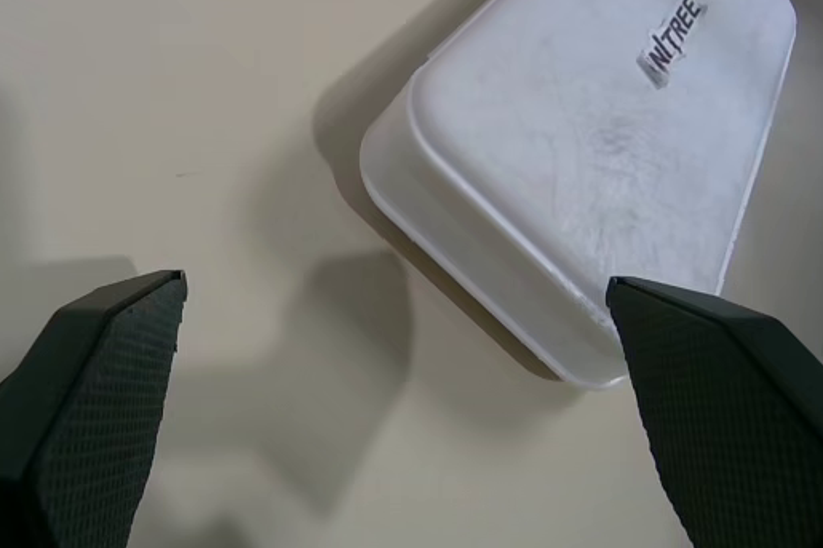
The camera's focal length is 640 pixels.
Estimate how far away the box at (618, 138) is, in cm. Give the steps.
Real size ≈ 8.0 cm
Opposite edges: (484, 5), (731, 251)
Size in the image = √((731 - 484)² + (251 - 5)²) = 349 px
Depth = focal length × real size / size in the image = 640 × 8.0 / 349 = 14.7 cm
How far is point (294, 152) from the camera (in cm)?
14.2
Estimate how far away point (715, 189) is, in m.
0.151
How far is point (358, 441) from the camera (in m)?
0.123
